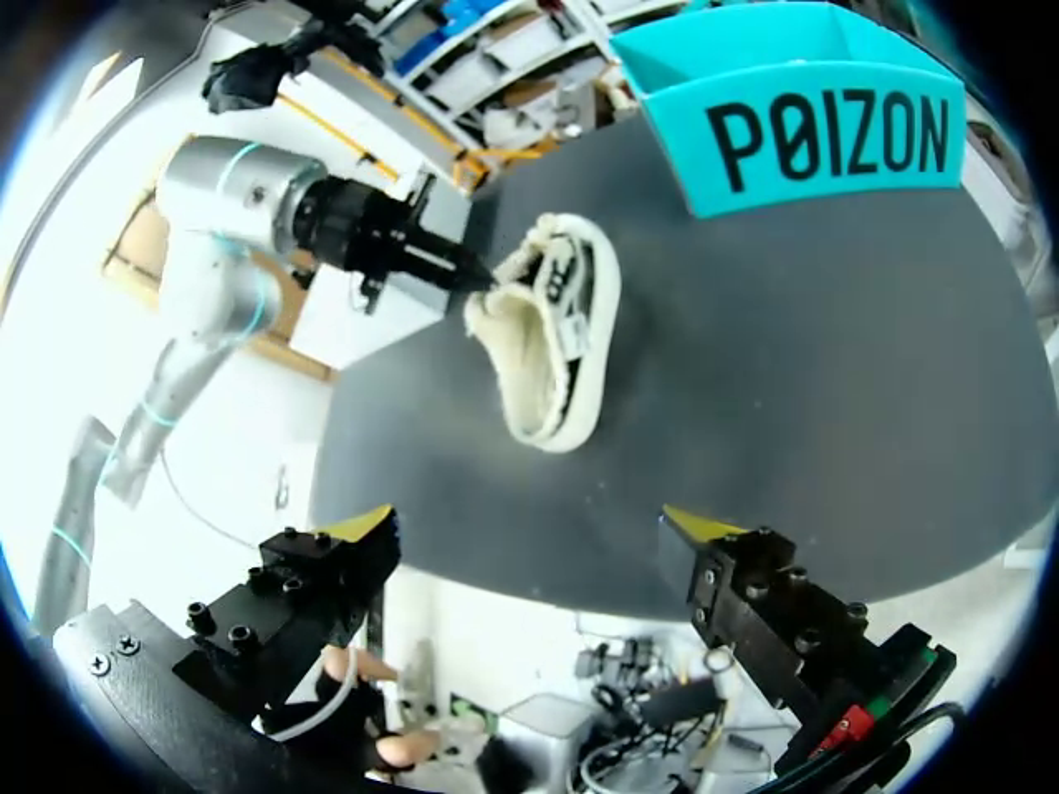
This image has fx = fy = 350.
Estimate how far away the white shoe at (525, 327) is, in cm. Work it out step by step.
Real size ≈ 13.6 cm
Endpoints: (465, 317), (609, 341)
Apparent size = √((609 - 465)² + (341 - 317)²) = 146 px
Depth = focal length × real size / apparent size = 350 × 13.6 / 146 = 32.6 cm
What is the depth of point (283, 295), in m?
1.196
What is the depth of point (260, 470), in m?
1.146
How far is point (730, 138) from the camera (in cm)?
20.6
